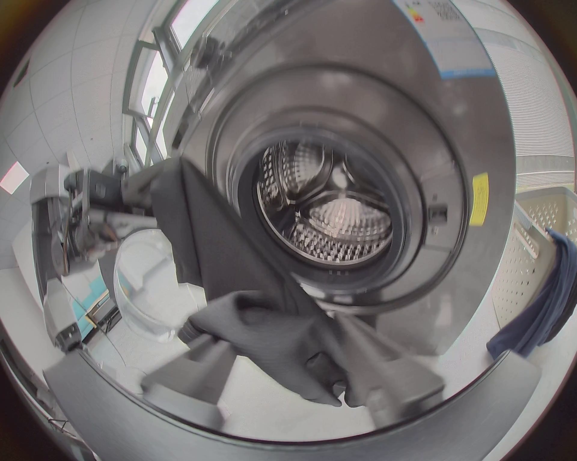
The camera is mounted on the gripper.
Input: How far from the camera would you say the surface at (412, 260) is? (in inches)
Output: 7.1
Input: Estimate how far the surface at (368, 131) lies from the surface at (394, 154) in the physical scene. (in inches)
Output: 1.4
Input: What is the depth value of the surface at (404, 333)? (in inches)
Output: 10.3
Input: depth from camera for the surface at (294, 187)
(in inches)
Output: 23.0
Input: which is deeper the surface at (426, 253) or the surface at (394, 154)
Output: surface at (426, 253)
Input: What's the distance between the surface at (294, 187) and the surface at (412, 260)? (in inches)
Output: 18.8
